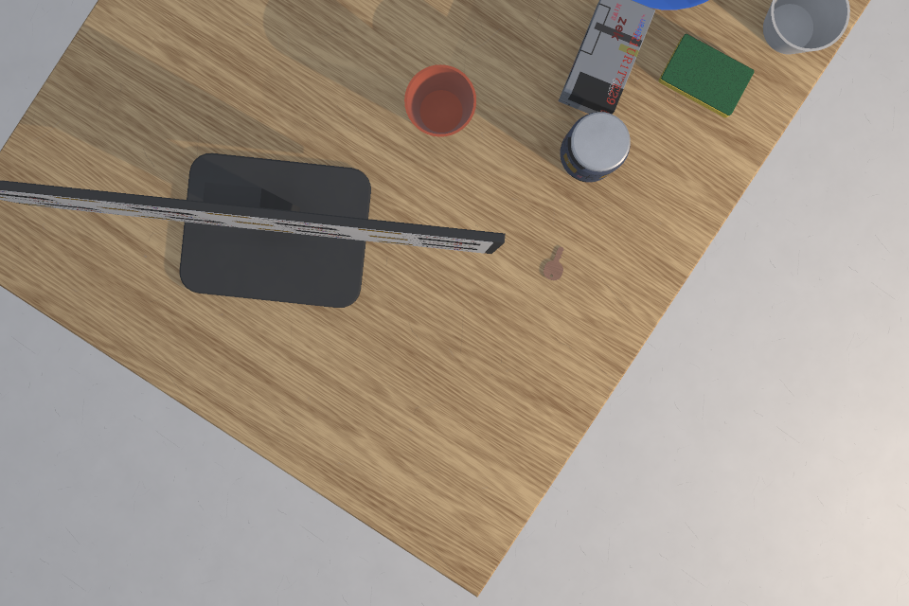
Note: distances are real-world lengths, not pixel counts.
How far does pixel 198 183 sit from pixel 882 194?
1367mm

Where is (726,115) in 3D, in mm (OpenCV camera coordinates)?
(326, -224, 1347)

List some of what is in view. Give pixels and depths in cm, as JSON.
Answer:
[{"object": "monitor", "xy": [266, 252], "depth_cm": 135.5}, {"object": "cup", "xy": [805, 25], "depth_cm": 135.6}]

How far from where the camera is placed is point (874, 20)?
6.980 feet

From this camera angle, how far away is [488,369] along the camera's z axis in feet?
4.484

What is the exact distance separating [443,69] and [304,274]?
0.295 meters

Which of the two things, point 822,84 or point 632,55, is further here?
point 822,84

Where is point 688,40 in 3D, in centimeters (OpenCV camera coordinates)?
(27.9, -31.2, 133.6)

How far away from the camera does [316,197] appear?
135.4 centimetres

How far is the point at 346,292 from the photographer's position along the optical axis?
135.5 cm

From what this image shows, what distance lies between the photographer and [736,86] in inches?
52.62

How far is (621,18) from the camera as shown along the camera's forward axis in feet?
4.223

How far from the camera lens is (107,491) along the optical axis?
7.023ft

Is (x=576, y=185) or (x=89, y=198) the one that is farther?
(x=576, y=185)

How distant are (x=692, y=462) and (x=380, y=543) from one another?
2.017 ft

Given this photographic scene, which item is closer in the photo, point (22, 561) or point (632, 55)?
point (632, 55)

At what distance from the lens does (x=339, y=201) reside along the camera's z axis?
1.354m

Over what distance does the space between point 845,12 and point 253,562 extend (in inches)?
57.21
